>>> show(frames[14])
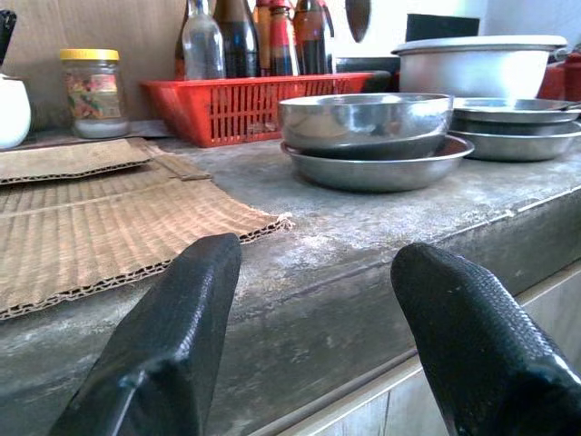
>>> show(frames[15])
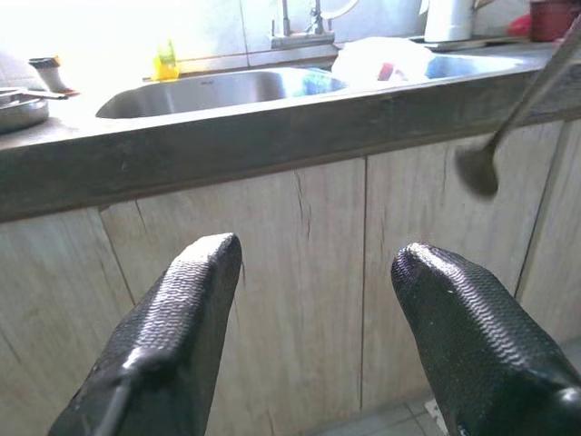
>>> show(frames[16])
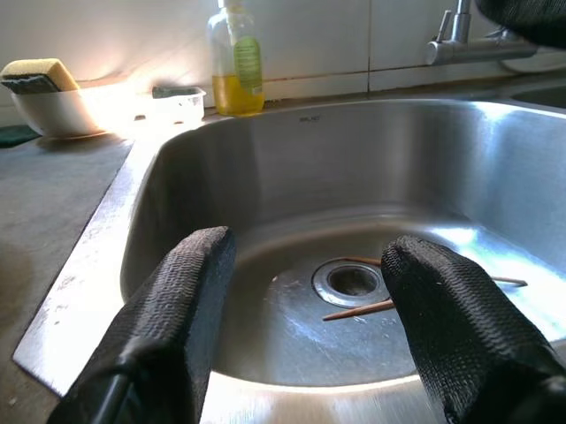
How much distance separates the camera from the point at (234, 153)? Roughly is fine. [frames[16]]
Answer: 20in
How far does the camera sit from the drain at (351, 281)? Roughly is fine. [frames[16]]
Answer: 19in
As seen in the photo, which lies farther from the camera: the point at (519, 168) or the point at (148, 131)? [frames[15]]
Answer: The point at (519, 168)
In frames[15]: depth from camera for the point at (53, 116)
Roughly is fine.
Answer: 22in
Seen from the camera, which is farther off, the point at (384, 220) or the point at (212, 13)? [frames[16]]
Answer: The point at (384, 220)
